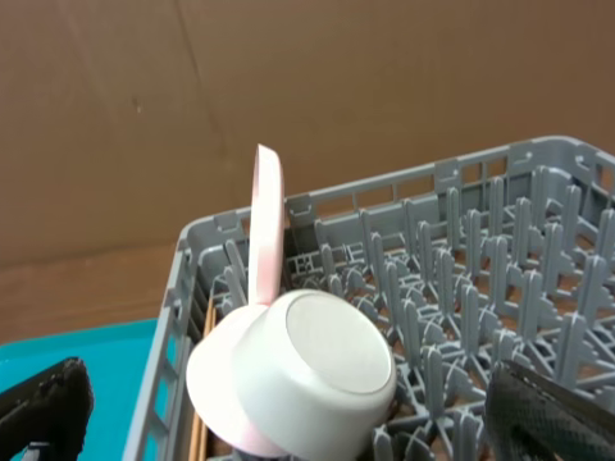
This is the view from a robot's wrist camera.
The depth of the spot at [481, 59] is 54.6 centimeters.
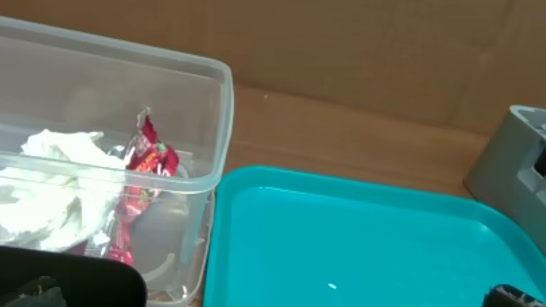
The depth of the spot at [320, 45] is 58.6 centimeters.
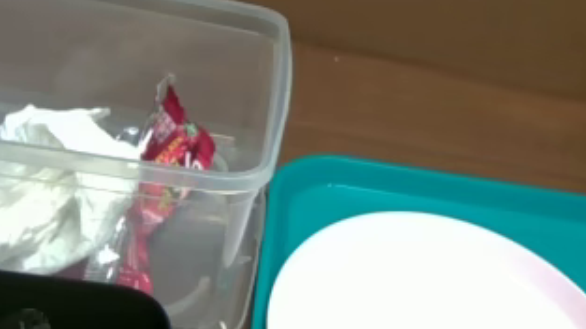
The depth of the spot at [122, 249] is 28.1 centimeters.
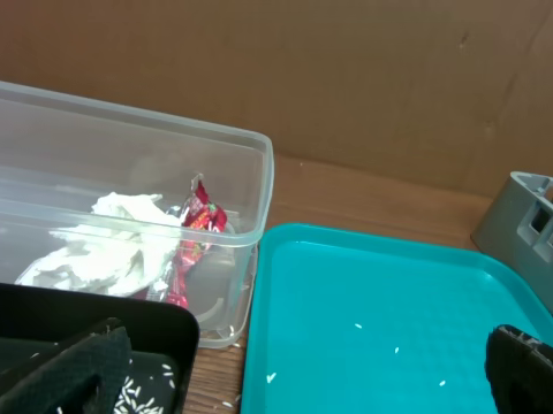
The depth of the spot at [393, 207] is 53.1 centimeters.
